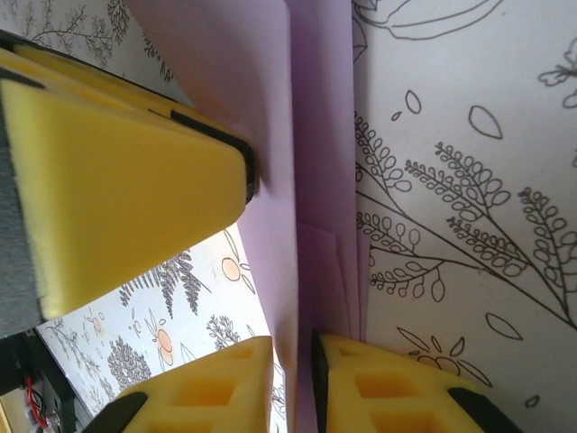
Lateral shift needed to align the end effector with the paper at x=465, y=96?
Around 2.9 centimetres to the right.
To aim the TCP right at the paper at x=465, y=96, is that up or down in the image?
In the picture, up.
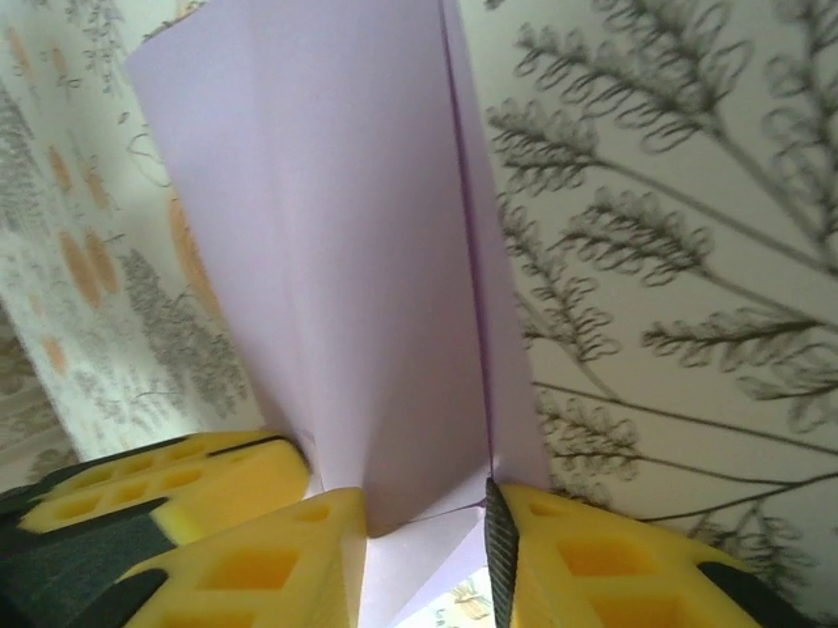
Lateral shift needed to align the end effector with the paper at x=324, y=157?
Around 1.8 centimetres to the left.
To aim the TCP right at the paper at x=324, y=157, is that up or down in the image?
In the picture, up.
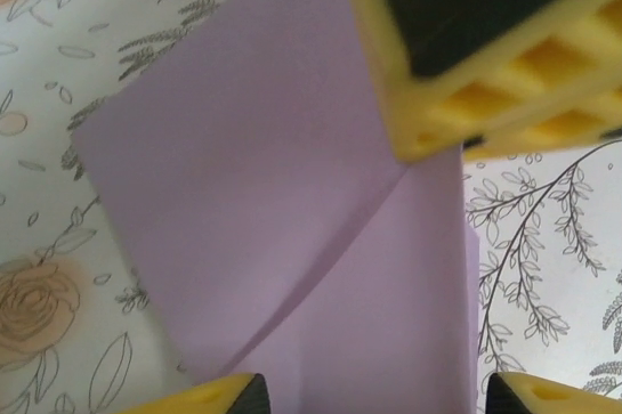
Lateral shift needed to align the end effector with the purple sheet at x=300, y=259?
Around 2.2 centimetres to the left.
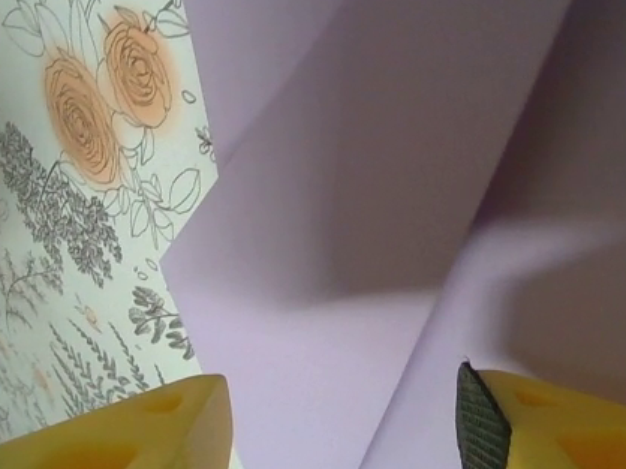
Lateral shift needed to align the end effector with the purple paper at x=598, y=280?
Around 3.5 centimetres to the right.
